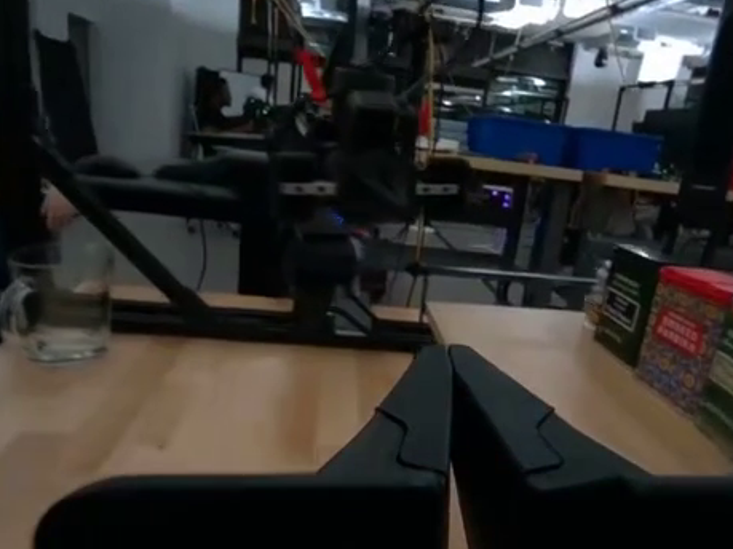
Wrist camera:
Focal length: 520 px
Operator: What is the depth value of the red tin located at (689, 331) in metres? Round it.
Robot: 0.31
Operator: What is the distance between the camera and the spot at (543, 235) in metres? Round it.
Robot: 2.58
Operator: From where this photo was taken, how far away is the spot at (360, 200) in metres? Round it.
Robot: 0.46
Operator: which is deeper the spot at (8, 394) or the spot at (593, 80)
Robot: spot at (593, 80)
Operator: How far into the scene is the spot at (283, 399), counting from the camera in metres? Round it.
Robot: 0.57
Operator: I'm wondering how far the red tin located at (689, 331) is from the spot at (543, 235). Report lengths in metres. Round it.
Robot: 2.40
